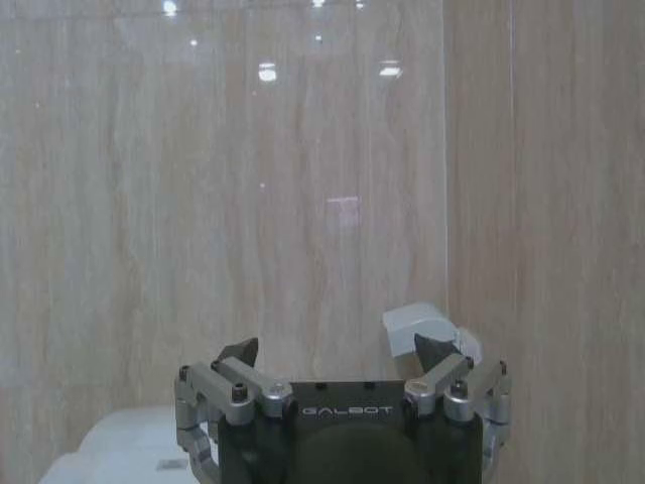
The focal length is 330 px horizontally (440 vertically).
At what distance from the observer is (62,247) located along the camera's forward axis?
0.688 m

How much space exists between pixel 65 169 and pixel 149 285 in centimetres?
26.4

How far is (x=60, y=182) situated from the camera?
0.693 m

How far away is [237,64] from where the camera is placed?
27.33 inches

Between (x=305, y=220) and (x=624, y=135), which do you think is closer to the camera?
(x=624, y=135)

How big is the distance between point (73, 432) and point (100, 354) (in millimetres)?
130

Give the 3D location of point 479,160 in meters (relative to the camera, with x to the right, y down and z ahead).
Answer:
(0.253, -0.105, 0.531)

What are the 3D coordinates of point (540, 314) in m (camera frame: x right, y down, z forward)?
(0.251, 0.059, 0.376)

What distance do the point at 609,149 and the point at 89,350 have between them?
87.0 cm

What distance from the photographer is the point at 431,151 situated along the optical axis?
2.218 ft

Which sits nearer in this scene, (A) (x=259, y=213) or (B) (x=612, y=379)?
(B) (x=612, y=379)

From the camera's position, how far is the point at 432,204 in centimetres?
67.3

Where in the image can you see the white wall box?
(421, 327)

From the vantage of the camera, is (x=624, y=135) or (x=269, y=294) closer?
(x=624, y=135)

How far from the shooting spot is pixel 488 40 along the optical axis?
1.633ft

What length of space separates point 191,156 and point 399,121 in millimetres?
443

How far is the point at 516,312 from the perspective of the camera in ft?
1.395

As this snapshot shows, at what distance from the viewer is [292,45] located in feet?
2.269
